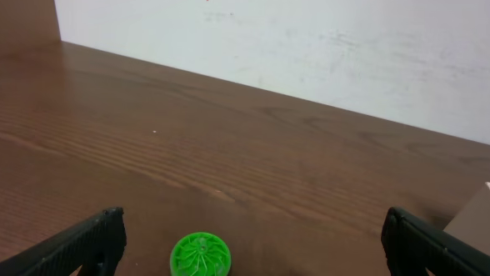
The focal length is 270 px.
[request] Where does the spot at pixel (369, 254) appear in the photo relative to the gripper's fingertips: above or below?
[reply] below
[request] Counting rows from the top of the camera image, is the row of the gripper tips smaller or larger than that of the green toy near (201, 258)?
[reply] smaller
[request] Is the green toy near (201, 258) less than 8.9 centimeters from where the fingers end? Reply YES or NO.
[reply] NO
